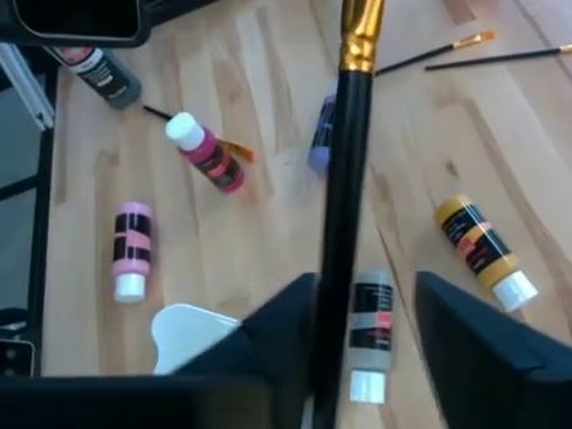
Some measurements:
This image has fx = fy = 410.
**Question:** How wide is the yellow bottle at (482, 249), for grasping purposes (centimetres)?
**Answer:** Close to 3.1 cm.

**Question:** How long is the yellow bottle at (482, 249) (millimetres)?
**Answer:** It's 99 mm long.

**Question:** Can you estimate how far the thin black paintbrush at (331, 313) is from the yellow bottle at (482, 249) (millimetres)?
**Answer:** Approximately 257 mm.

